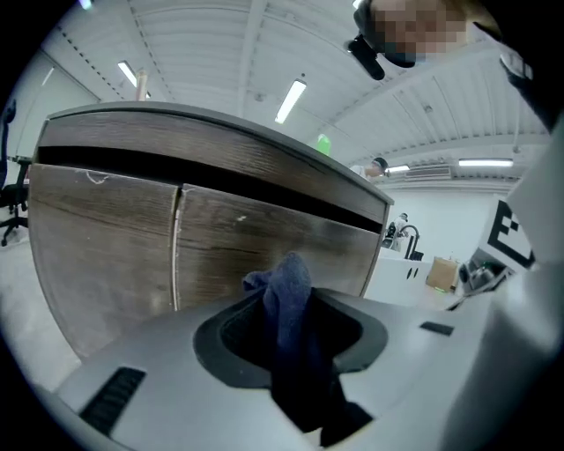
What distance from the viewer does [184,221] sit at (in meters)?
0.129

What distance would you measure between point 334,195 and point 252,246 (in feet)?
0.464

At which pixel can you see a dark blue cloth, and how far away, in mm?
[289, 286], 81 mm

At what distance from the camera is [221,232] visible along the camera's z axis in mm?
148

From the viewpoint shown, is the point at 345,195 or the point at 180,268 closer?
the point at 180,268

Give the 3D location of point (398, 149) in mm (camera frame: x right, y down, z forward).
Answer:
(2813, -1871, 2419)

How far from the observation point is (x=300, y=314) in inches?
3.06

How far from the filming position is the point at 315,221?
7.63 inches

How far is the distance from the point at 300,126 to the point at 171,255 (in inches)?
147.82

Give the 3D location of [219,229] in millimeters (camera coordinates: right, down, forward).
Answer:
(-76, 5, 146)

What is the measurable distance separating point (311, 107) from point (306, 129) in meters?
0.783

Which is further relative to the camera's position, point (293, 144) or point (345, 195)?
point (345, 195)

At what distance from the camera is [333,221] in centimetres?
20.7

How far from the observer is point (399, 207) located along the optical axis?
3.429 meters

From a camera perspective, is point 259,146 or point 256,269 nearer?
point 259,146

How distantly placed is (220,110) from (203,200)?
405.9 cm

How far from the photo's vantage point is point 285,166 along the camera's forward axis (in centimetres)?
16.0

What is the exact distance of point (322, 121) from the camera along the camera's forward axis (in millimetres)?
2496
